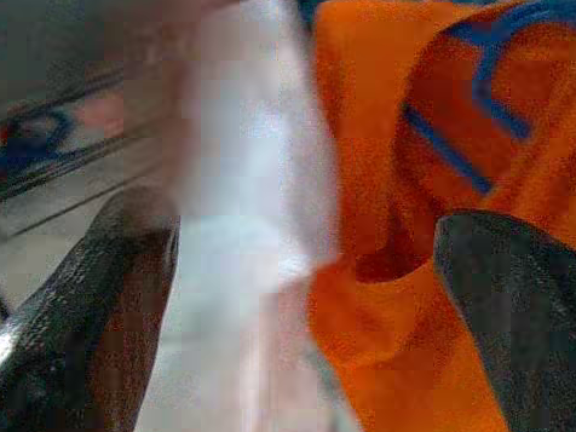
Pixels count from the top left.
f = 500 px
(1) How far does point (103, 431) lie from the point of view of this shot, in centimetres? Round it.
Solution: Maybe 7 centimetres.
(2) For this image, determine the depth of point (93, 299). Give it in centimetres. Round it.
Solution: Roughly 6 centimetres from the viewpoint.
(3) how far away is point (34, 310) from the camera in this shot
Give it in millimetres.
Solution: Around 64 millimetres.
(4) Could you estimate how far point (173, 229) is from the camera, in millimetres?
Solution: Somewhere near 95 millimetres.
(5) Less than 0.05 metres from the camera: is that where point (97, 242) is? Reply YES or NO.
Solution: NO
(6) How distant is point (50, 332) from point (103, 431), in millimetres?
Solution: Approximately 16 millimetres.
